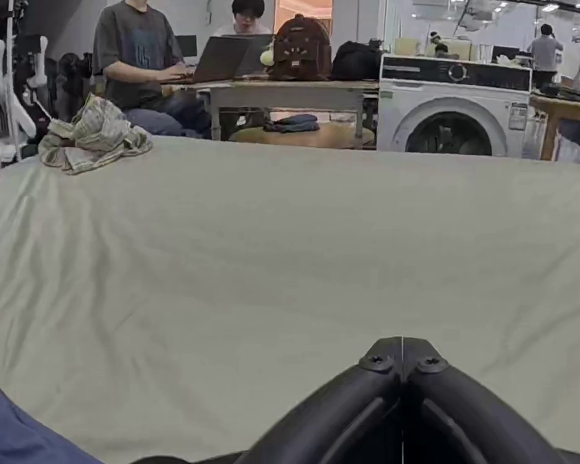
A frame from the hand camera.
How far from the camera would you say the point at <490, 68> is, in cm?
Answer:
102.7cm
Depth-wise, how much farther is the point at <230, 139> than the point at <524, 139>, in cm?
Answer:
74.1cm
Find the depth of the point at <253, 362>. [cm]
Answer:
29.9cm
Find the depth of the point at <577, 92>. [cm]
Answer:
94.3cm
camera to the point at <289, 11> distance pls
[cm]
Answer:
557.7cm
Estimate the camera's range to the point at <436, 285>. [cm]
Answer:
36.7cm
how far apart the point at <490, 68> and the point at <289, 11>
[cm]
Answer:
568.9cm
